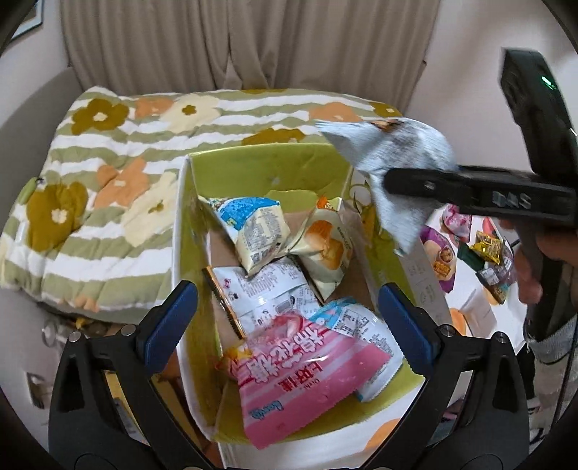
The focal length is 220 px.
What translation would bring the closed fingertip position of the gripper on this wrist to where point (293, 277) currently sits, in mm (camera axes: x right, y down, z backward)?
(5, 27, -124)

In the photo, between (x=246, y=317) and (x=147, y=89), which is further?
(x=147, y=89)

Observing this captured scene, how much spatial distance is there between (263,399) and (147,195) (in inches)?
24.19

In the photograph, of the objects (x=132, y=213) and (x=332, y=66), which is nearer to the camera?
(x=132, y=213)

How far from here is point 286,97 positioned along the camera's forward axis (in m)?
0.983

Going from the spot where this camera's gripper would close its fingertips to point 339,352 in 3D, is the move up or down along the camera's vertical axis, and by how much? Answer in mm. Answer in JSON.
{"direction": "down", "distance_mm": 62}

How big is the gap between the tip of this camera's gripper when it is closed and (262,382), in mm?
86

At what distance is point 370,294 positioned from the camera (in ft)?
1.004

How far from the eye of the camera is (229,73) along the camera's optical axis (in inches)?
35.67

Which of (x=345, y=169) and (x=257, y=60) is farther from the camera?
(x=257, y=60)

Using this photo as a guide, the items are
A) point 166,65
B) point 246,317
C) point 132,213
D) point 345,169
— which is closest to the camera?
point 246,317

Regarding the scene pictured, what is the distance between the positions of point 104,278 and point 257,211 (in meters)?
0.460

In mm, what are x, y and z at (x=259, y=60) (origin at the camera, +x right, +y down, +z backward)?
(-147, -820, -891)

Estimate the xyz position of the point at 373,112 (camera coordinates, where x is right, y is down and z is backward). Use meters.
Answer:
(0.467, -0.612, -1.058)

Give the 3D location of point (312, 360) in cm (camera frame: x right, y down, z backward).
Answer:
(1.7, 10.2, -14.3)

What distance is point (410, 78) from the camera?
3.469 feet

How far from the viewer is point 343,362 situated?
139 millimetres

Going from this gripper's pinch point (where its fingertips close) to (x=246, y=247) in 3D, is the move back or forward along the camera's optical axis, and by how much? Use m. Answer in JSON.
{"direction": "forward", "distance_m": 0.111}

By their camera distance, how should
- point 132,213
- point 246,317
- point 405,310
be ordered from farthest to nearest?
point 132,213 > point 246,317 > point 405,310

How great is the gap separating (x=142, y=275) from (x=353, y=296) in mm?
443

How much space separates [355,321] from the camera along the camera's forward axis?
0.664 ft

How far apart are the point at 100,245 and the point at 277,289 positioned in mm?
527

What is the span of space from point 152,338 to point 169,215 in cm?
52.3

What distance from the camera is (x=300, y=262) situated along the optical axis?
27.5 cm

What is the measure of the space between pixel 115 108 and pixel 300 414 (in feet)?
3.852

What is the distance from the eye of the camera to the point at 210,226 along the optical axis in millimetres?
314

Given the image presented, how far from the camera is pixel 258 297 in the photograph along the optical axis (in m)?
0.232
